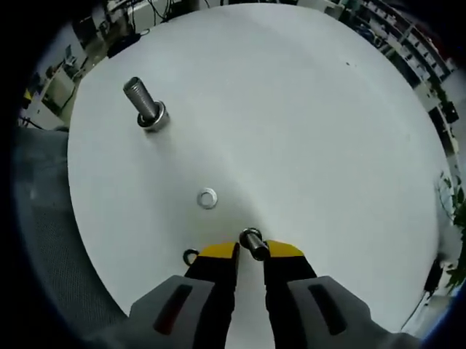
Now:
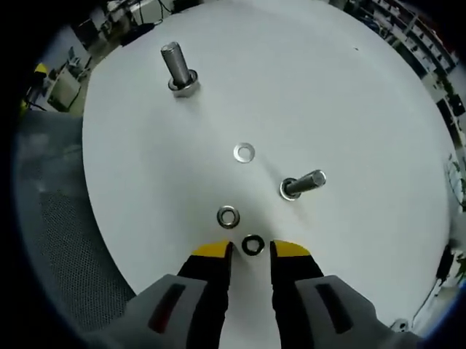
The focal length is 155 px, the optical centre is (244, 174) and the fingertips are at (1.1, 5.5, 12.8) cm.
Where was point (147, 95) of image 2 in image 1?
[119, 124]
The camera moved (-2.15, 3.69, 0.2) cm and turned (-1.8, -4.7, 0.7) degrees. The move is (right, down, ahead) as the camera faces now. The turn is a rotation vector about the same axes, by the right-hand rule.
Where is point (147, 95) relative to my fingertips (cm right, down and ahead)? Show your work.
In image 1: (119, 124)
Lens distortion: too large to triangulate
Depth ≈ 15.8 cm
Right of the camera ≈ -13.2 cm
Down from the camera ≈ -10.7 cm
From the fingertips = (right, down, depth) - fingertips = (-13.2, -10.7, 15.8) - (1.1, 5.5, 12.8) = (-14.3, -16.2, 3.0) cm
Is that point where the fingertips would close? no
